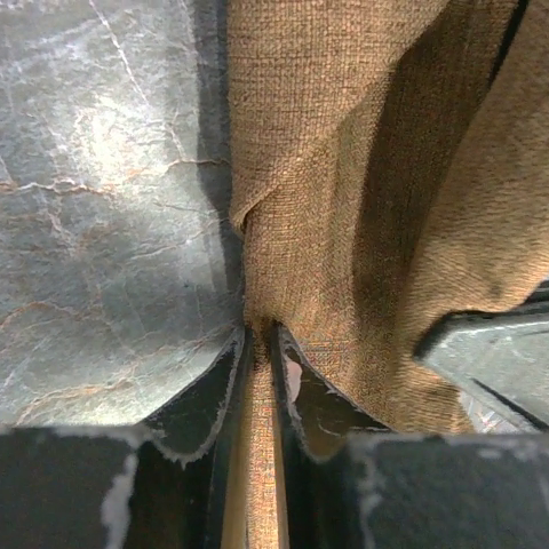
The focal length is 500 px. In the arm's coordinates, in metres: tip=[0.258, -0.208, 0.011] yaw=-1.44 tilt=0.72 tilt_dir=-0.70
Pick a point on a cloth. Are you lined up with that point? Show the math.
Cloth: at (367, 246)
Spot straight below the gripper: (251, 331)
Offset right in the image ≈ 0.033 m
Offset up in the image ≈ 0.025 m
Image right, in the arm's axes = (cos(yaw), sin(yaw)) = (cos(-1.44), sin(-1.44)) = (0.130, -0.991)
Image up, in the arm's axes = (-sin(yaw), cos(yaw)) = (0.991, 0.130)
Move = offset right × image right + offset up × image up = 0.033 × (0.130, -0.991) + 0.025 × (0.991, 0.130) = (0.029, -0.029) m
Target = tip + move = (0.258, -0.208) + (0.029, -0.029) = (0.287, -0.237) m
Distance to move = √(0.029² + (-0.029)²) = 0.041 m
Lined up (within 0.02 m)? 0.041 ≥ 0.02, so no
